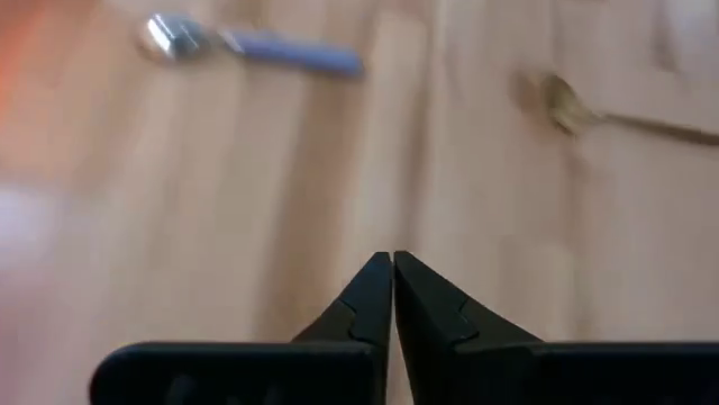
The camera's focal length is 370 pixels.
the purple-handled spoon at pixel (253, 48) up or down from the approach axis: up
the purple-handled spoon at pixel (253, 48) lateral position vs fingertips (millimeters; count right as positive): -88
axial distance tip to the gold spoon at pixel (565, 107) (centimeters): 16
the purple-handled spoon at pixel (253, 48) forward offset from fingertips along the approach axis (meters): 0.18
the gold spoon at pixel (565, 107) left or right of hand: right
